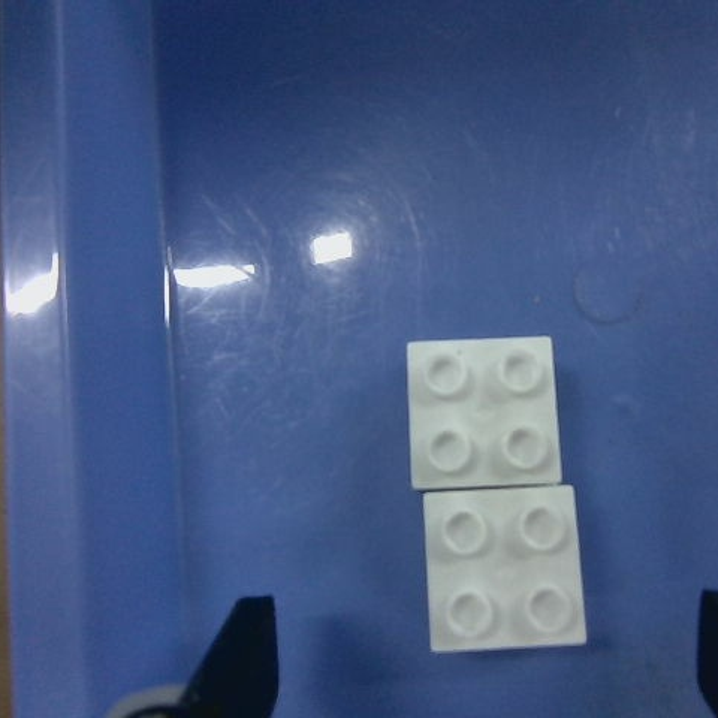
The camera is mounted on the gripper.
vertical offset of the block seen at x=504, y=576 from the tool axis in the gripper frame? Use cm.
up by 1.7 centimetres

